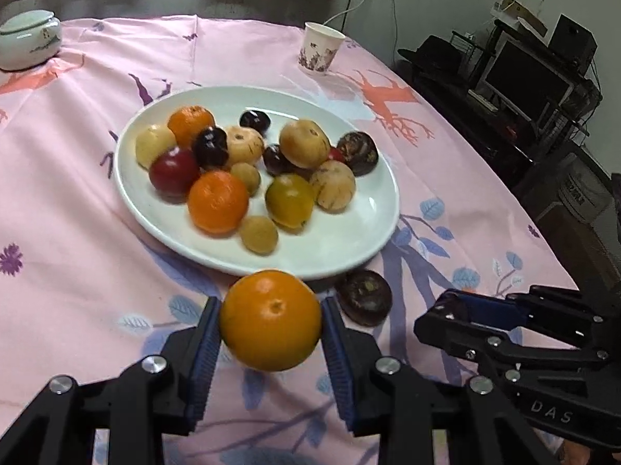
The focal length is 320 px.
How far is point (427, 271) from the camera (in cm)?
26.6
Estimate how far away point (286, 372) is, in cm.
18.3
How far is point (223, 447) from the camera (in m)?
0.14
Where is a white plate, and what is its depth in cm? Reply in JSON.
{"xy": [335, 243], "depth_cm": 25.7}
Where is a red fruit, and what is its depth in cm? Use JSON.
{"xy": [175, 170], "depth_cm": 23.1}
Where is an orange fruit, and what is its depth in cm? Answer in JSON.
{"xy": [271, 314], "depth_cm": 10.4}
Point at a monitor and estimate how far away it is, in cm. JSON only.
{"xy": [517, 77], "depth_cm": 103.7}
